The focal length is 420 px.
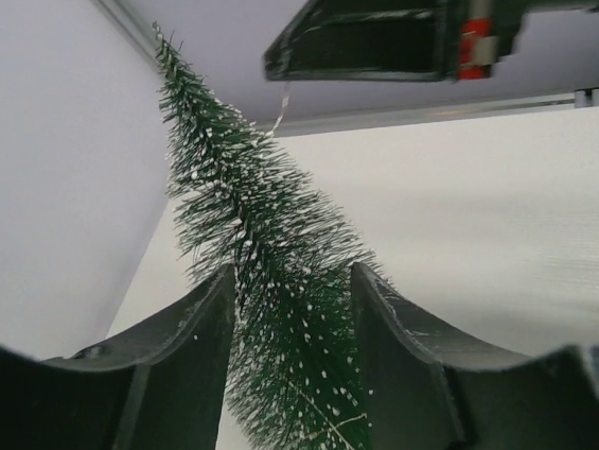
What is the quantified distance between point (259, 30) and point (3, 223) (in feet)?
1.512

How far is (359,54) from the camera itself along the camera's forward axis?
0.574 ft

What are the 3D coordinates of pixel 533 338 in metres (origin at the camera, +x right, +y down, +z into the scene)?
(0.228, 0.110, 0.400)

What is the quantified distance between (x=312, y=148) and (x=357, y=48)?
0.496 meters

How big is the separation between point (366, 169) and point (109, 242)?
0.434m

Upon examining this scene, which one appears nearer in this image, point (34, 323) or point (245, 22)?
point (34, 323)

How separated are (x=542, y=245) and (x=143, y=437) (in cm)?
47.1

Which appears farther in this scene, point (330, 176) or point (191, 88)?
point (330, 176)

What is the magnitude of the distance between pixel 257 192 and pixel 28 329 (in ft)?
1.900

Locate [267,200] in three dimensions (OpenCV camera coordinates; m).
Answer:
(-0.012, -0.010, 0.161)

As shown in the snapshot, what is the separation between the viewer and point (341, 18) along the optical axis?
0.570 ft

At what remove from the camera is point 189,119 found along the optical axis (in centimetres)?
15.6

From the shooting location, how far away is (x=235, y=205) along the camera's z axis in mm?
160

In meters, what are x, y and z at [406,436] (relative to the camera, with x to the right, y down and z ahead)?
(0.020, 0.039, 0.077)

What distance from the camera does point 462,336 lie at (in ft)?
0.279

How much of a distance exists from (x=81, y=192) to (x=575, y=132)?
68.6 centimetres

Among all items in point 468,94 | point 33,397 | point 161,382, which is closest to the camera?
point 33,397

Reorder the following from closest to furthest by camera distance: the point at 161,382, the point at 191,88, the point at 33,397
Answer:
the point at 33,397, the point at 161,382, the point at 191,88

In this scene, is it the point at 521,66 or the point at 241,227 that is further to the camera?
the point at 521,66

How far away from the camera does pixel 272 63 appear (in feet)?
0.624

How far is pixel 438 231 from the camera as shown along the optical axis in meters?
0.499

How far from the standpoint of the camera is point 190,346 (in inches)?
3.42

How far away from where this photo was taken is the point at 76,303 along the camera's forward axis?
2.097 feet
